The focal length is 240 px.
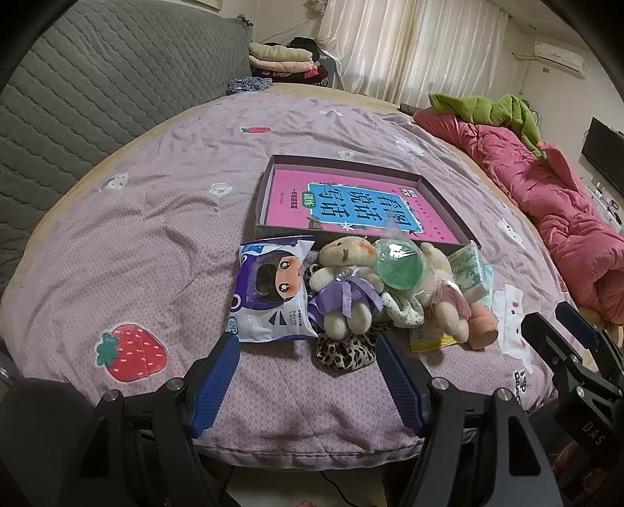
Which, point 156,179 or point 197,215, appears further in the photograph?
point 156,179

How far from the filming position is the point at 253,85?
3.349ft

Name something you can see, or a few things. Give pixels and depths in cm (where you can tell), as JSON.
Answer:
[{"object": "blue cartoon packet", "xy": [271, 296], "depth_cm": 17.9}, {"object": "grey quilted headboard", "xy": [78, 85]}, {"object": "shallow box", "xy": [269, 183]}, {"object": "leopard scrunchie", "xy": [343, 353], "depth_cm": 18.0}]

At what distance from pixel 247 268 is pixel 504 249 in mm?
455

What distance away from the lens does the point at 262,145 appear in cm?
45.5

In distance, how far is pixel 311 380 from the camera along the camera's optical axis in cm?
17.6

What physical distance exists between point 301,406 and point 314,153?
0.47 m

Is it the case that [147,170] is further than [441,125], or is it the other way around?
[441,125]

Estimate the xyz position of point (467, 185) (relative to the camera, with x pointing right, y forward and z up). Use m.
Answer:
(0.415, 0.503, 0.230)

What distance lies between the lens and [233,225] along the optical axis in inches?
11.21

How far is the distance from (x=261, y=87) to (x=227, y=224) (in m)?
1.29

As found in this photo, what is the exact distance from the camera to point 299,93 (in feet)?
3.38

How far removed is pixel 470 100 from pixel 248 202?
44.89 inches

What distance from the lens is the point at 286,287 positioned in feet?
0.60

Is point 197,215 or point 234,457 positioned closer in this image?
point 234,457

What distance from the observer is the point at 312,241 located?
0.23 metres

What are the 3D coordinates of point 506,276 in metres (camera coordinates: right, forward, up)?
(0.323, 0.297, -0.006)

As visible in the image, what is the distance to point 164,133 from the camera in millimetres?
458
